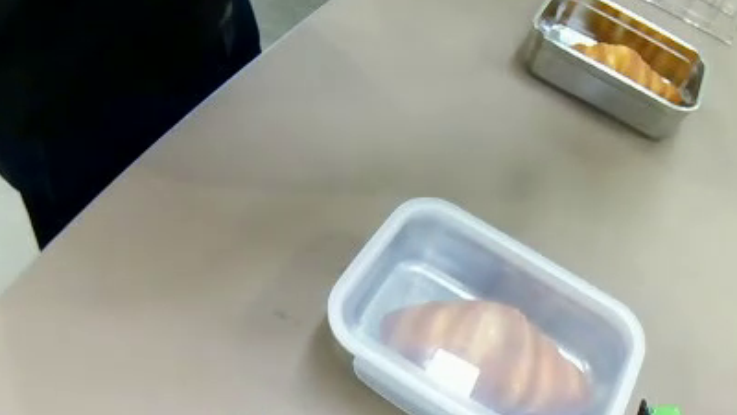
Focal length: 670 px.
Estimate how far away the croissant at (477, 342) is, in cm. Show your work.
Physical span: about 13.4 cm
Endpoints: (416, 306), (583, 407)
Span in pixels = sqrt((583 - 416)^2 + (407 - 306)^2) = 195 px
Distance from the camera = focal length * physical span / span in pixels = 670 * 13.4 / 195 = 46.0 cm
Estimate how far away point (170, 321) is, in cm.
42.4
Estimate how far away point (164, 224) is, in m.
0.467
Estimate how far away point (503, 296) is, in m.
0.477
